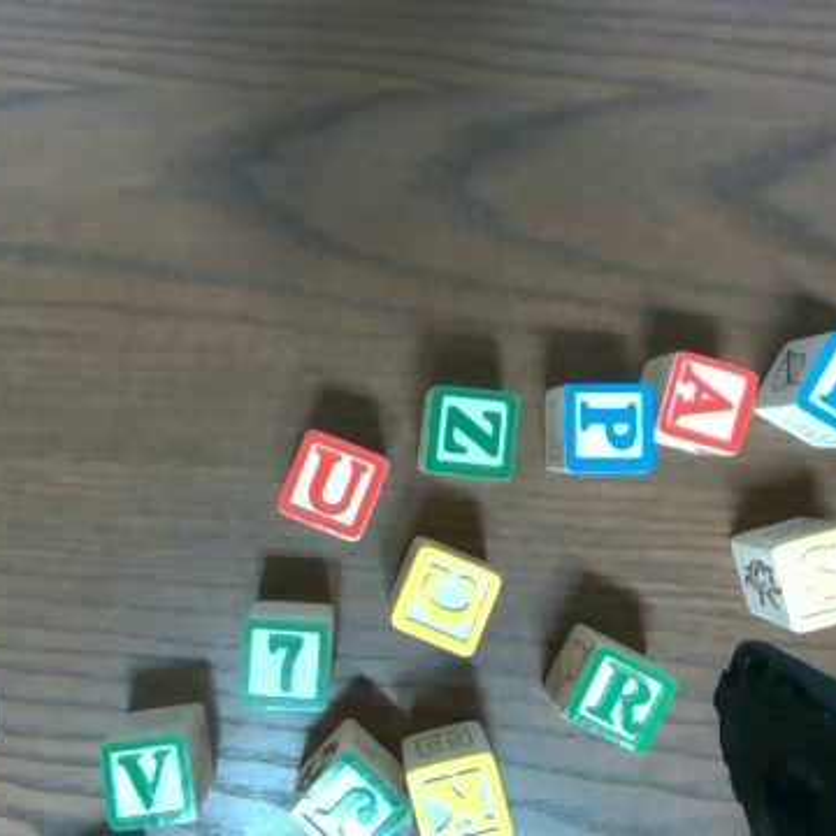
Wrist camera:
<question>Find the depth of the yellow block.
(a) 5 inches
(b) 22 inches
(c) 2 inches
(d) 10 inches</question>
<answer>d</answer>
